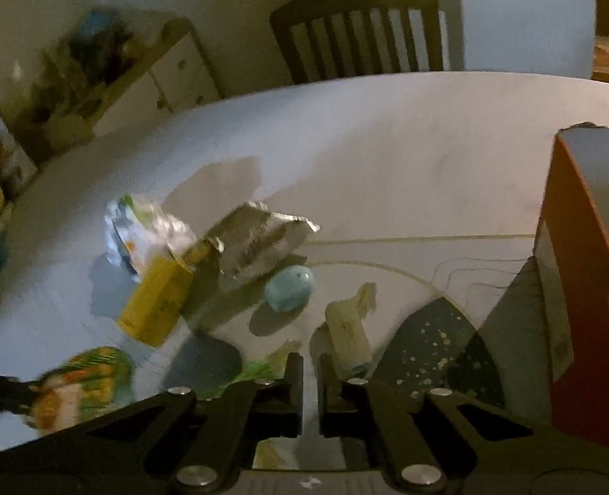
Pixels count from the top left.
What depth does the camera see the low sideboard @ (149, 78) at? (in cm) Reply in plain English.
The camera is 84.8 cm from the low sideboard @ (149, 78).
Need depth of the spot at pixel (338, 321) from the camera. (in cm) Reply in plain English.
That's 24.3 cm.
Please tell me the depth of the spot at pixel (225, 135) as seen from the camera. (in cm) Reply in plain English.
That's 47.5 cm.
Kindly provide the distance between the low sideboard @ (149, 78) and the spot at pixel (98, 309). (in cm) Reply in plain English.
They're about 73.1 cm apart.
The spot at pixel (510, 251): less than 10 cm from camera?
no
